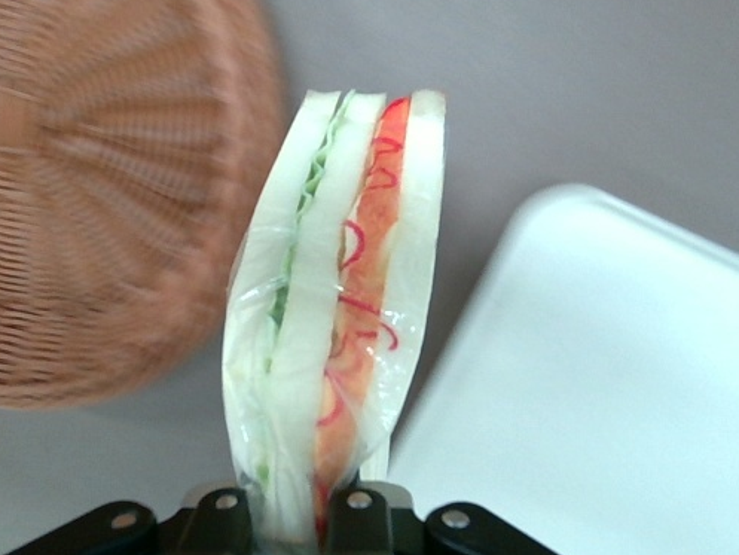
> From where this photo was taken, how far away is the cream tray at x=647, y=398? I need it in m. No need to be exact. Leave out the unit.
0.34
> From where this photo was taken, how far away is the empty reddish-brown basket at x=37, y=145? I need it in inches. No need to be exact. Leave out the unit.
12
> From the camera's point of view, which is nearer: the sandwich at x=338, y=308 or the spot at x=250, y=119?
sandwich at x=338, y=308
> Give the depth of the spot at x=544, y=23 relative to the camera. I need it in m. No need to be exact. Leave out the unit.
0.29
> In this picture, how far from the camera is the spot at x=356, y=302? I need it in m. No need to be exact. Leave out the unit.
0.14
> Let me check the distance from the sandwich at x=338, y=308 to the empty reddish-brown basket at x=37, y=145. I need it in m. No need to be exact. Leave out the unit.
0.25
